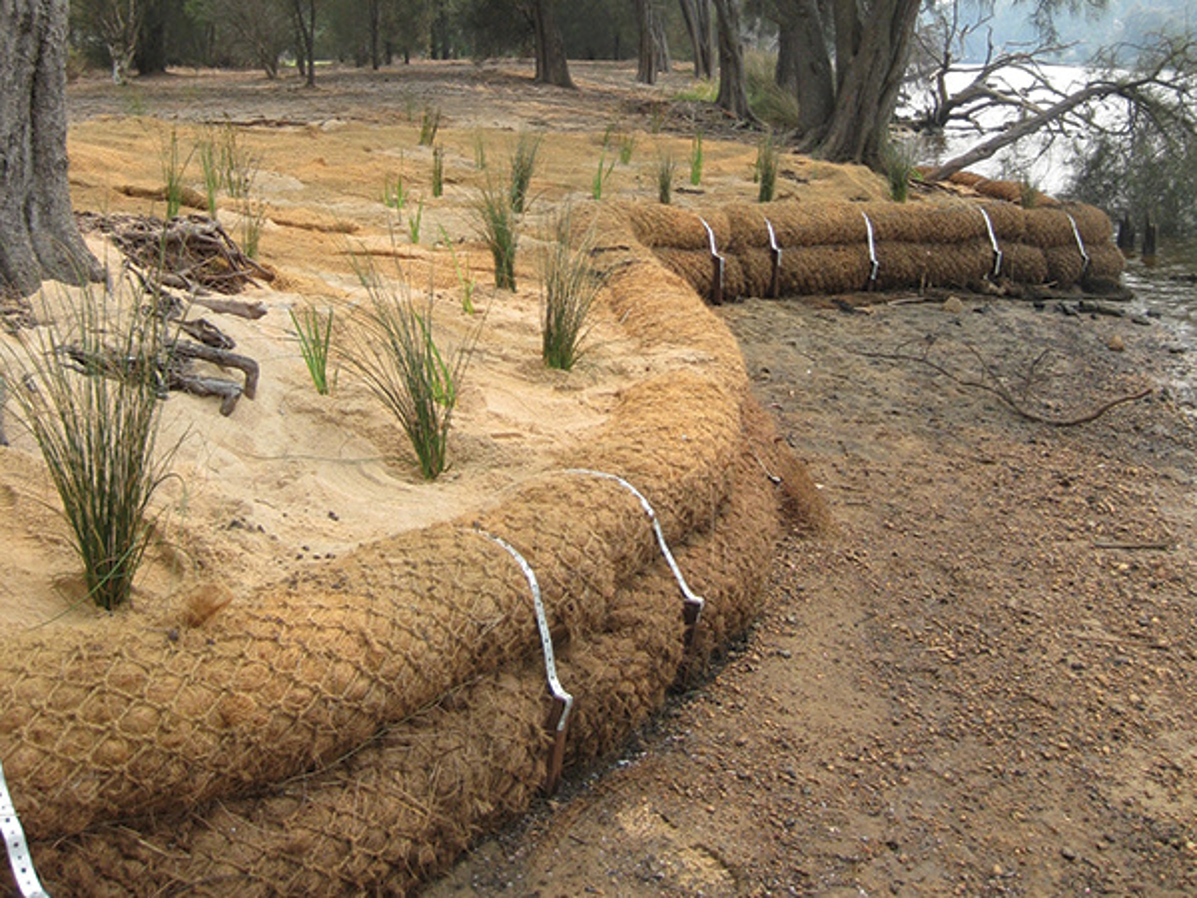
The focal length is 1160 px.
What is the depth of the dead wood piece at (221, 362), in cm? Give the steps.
Edge pixels: (176, 340), (256, 389)
Real span ~ 26.7 cm
Apparent span = sqrt((256 - 176)**2 + (389 - 340)**2) = 94 px
Depth = focal length * real span / apparent span = 1160 * 26.7 / 94 = 329.5 cm
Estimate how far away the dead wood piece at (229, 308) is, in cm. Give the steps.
Edge pixels: (192, 302), (267, 312)
Real span ~ 24.4 cm
Apparent span = sqrt((267 - 192)**2 + (312 - 302)**2) = 76 px
Depth = focal length * real span / apparent span = 1160 * 24.4 / 76 = 372.4 cm
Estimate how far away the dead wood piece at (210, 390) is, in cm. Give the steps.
Edge pixels: (170, 372), (236, 405)
Real span ~ 20.3 cm
Apparent span = sqrt((236 - 170)**2 + (405 - 372)**2) = 74 px
Depth = focal length * real span / apparent span = 1160 * 20.3 / 74 = 318.2 cm
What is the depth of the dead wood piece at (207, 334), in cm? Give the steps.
Edge pixels: (185, 320), (232, 349)
Real span ~ 16.0 cm
Apparent span = sqrt((232 - 185)**2 + (349 - 320)**2) = 55 px
Depth = focal length * real span / apparent span = 1160 * 16.0 / 55 = 337.5 cm
